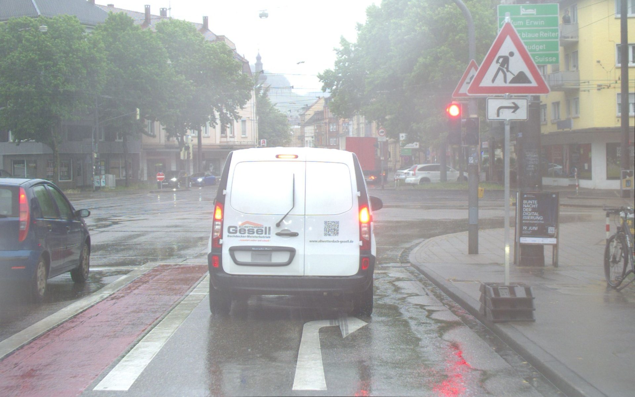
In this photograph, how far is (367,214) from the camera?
37.5ft

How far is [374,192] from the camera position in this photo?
1142cm

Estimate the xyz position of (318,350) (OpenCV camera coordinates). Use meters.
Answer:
(0.04, 1.55, 11.37)

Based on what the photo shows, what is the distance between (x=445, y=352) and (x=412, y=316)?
481mm

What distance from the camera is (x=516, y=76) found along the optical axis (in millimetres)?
11199

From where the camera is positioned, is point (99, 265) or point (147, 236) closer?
point (147, 236)

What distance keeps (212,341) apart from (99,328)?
3.83ft

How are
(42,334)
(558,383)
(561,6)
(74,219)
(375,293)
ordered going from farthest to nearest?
(561,6), (74,219), (375,293), (42,334), (558,383)

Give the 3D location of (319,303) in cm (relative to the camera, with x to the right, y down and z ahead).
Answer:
(4, 109, 1138)

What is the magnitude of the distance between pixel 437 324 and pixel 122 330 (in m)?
3.17

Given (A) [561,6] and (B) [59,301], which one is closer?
(B) [59,301]

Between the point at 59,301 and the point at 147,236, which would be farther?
the point at 59,301

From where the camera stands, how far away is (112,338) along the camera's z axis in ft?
35.3

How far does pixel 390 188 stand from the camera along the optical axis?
11.3 m

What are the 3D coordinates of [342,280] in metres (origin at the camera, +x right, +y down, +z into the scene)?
(0.27, 0.86, 11.41)

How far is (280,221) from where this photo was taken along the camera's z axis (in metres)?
11.4

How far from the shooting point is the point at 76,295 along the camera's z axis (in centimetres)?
1308

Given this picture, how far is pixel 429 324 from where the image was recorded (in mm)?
11572

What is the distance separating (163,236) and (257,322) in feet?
4.20

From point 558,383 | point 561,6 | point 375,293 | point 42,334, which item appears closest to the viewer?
point 558,383

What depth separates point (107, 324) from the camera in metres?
11.4

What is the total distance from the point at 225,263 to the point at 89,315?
6.16 feet

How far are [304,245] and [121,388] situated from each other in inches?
141
